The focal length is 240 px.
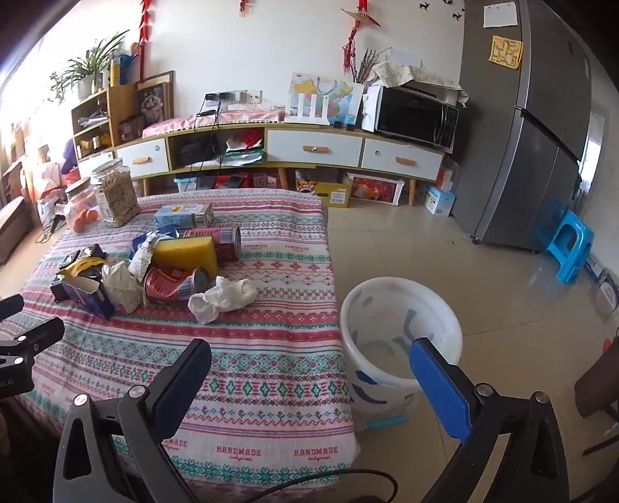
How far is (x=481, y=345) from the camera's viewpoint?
25.12 inches

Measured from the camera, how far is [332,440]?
186 mm

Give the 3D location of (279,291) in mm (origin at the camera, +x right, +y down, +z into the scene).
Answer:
(-44, 26, 325)

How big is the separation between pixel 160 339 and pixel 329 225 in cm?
93.1

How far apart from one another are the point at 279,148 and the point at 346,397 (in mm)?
1142

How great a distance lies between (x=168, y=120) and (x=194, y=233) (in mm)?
1293

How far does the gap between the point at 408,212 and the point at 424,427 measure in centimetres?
115.7

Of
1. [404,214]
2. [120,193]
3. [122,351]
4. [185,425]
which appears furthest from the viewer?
[404,214]

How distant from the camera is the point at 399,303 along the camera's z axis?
1.298 feet

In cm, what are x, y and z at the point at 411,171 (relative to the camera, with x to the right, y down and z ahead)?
(56.5, -56.5, 116.9)

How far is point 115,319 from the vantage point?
0.253 metres

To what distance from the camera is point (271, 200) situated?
523 millimetres

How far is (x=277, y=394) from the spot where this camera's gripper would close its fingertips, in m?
0.127

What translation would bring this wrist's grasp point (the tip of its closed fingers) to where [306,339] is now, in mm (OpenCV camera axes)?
(-6, 43, 149)

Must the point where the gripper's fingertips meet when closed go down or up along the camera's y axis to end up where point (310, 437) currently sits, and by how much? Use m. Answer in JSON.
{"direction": "down", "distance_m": 0.120}

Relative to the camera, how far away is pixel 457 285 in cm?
85.3

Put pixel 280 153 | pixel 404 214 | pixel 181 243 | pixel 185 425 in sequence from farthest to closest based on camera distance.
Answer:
pixel 404 214 → pixel 280 153 → pixel 181 243 → pixel 185 425

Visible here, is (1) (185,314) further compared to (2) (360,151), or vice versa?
(2) (360,151)

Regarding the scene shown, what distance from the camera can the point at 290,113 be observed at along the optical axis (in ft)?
3.495

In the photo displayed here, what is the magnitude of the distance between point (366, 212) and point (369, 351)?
90.9 centimetres

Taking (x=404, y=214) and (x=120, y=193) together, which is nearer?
(x=120, y=193)

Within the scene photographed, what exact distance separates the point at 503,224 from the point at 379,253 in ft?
2.674

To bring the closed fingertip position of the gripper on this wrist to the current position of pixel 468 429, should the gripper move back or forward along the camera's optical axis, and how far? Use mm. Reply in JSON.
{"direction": "back", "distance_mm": 80}

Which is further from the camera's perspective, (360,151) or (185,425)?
(360,151)

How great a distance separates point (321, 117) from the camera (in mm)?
1082

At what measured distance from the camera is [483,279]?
89.2 cm

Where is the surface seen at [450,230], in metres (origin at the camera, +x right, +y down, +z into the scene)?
(0.811, -0.247, 1.206)
